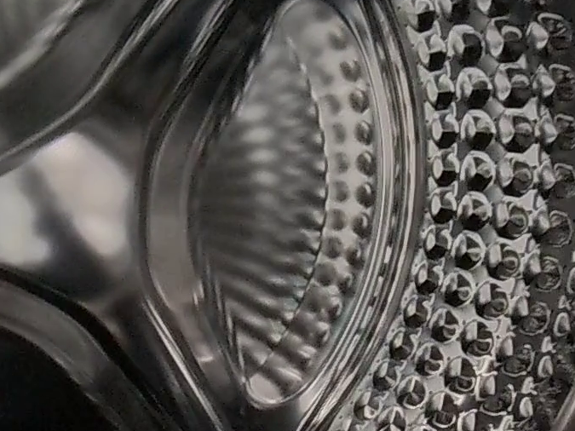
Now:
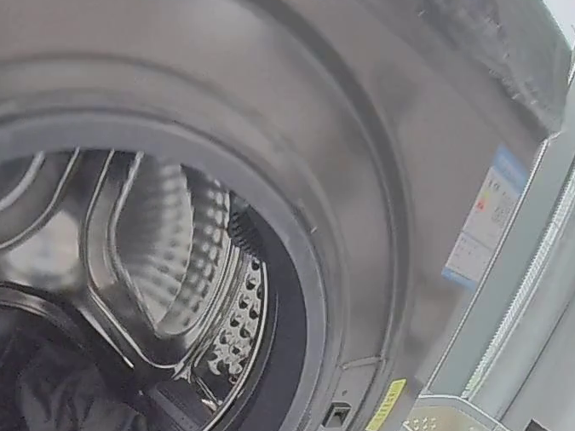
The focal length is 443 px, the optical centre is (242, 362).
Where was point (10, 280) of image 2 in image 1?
out of view
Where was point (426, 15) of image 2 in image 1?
out of view
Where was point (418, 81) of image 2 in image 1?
out of view
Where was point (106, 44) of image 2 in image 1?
out of view
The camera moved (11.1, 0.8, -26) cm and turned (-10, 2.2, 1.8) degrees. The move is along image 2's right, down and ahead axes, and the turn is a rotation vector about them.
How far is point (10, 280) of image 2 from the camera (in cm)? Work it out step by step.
Match in image 1: out of view, so can't triangulate
Depth by eye: about 44.7 cm
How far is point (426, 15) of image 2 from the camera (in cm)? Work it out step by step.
Match in image 1: out of view, so can't triangulate
Depth by eye: about 19.8 cm
